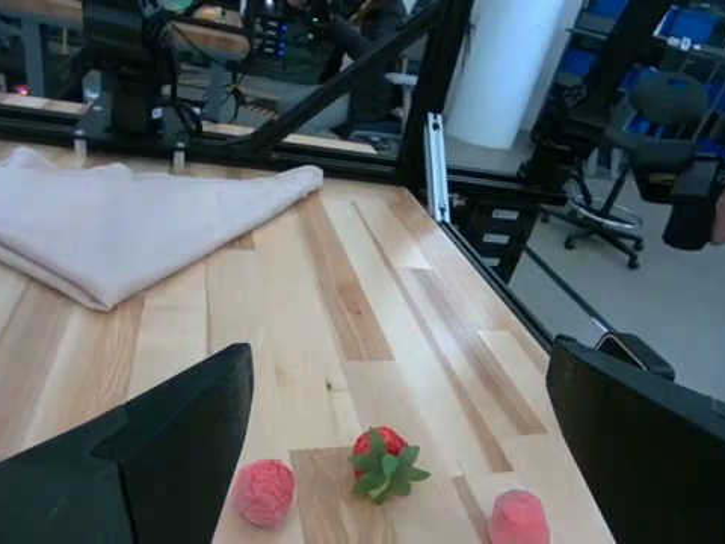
The distance from the camera to the strawberry at (382,457) is 24.6 centimetres.
The z-distance from the camera to pixel (647,500) is 7.6 centimetres.
The z-distance from the camera to the pink berry at (266,491) is 22.2 centimetres.
The z-distance from the camera to pixel (283,277) is 42.3 centimetres.
From where the picture was taken, pixel (24,522) is about 4.3 centimetres away.
The photo places pixel (336,469) at a depth of 26.6 centimetres.
Relative to the camera, pixel (91,198) sits at a depth of 45.1 centimetres.
